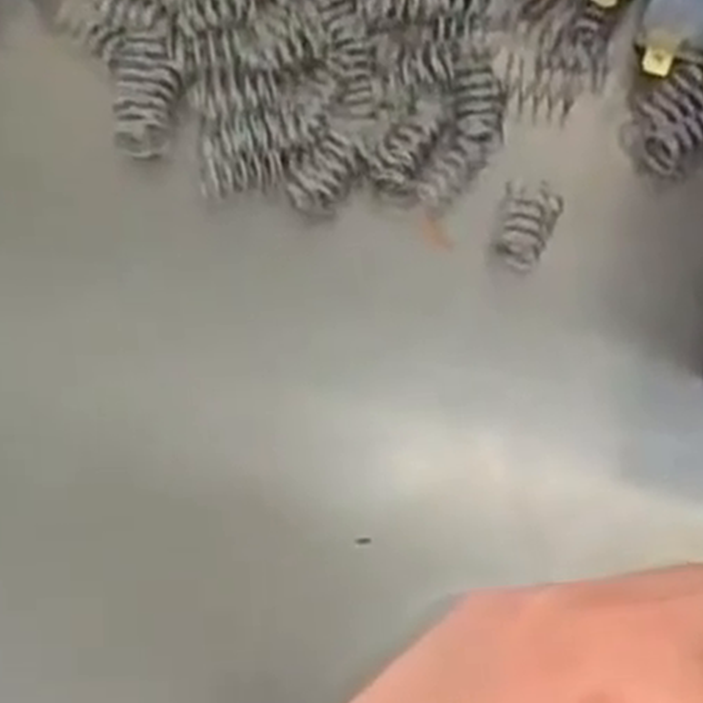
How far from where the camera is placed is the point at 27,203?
34.8 centimetres

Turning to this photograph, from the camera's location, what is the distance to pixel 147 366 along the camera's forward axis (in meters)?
0.380

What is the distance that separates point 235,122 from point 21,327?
0.402 feet

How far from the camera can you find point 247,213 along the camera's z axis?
283mm

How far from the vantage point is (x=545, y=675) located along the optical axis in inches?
7.05

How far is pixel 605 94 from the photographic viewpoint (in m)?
0.293

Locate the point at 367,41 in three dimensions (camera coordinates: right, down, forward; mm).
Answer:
(4, -72, 282)

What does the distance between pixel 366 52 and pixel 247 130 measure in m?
0.034

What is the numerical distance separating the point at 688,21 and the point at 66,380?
208 mm

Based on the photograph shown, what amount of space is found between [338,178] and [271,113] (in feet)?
0.079

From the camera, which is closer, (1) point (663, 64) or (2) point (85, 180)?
(1) point (663, 64)

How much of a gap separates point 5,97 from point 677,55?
0.180 metres

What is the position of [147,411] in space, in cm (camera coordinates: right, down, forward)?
(-6.4, 1.9, 38.2)

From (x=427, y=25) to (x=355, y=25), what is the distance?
1.7cm

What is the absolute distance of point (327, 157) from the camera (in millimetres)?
268

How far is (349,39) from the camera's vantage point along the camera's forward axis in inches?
11.11

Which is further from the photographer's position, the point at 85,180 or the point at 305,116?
the point at 85,180

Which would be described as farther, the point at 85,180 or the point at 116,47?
the point at 85,180

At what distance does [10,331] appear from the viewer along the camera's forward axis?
36.4cm

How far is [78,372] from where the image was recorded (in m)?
0.376

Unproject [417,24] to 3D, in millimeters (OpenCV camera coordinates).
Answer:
(15, -76, 282)
